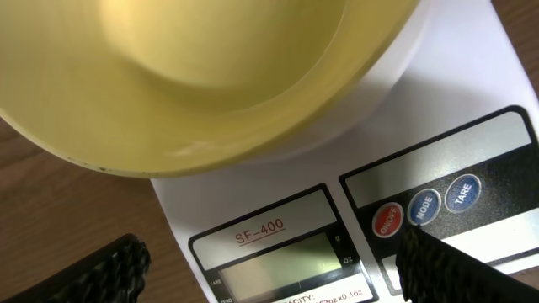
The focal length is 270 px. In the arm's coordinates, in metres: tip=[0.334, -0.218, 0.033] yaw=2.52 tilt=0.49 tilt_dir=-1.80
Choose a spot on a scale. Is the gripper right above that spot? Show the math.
Scale: pixel (287, 225)
Where the gripper would land: (279, 230)
Gap right in the image: about 0.004 m
Gap up in the image: about 0.002 m
Image right, in the arm's axes = (cos(yaw), sin(yaw)) = (cos(2.52), sin(2.52)) = (-0.813, 0.582)
Image up, in the arm's axes = (-sin(yaw), cos(yaw)) = (-0.582, -0.813)
Move = gap right * image right + gap up * image up = 0.004 * (-0.813, 0.582) + 0.002 * (-0.582, -0.813) = (-0.004, 0.001) m
New position = tip + move = (0.334, -0.218) + (-0.004, 0.001) = (0.330, -0.217) m
Distance to move = sqrt((-0.004)^2 + 0.001^2) = 0.004 m
Lined up (within 0.02 m)? 0.004 < 0.02, so yes
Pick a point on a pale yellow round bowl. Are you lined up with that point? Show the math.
Pale yellow round bowl: pixel (156, 87)
Where the gripper would land: (279, 230)
Gap right in the image: about -0.042 m
Gap up in the image: about 0.056 m
Image right, in the arm's axes = (cos(yaw), sin(yaw)) = (cos(2.52), sin(2.52)) = (-0.813, 0.582)
Image up, in the arm's axes = (-sin(yaw), cos(yaw)) = (-0.582, -0.813)
Move = gap right * image right + gap up * image up = -0.042 * (-0.813, 0.582) + 0.056 * (-0.582, -0.813) = (0.002, -0.070) m
New position = tip + move = (0.334, -0.218) + (0.002, -0.070) = (0.336, -0.288) m
Distance to move = sqrt(0.002^2 + (-0.070)^2) = 0.070 m
Lined up (within 0.02 m)? 0.070 >= 0.02, so no
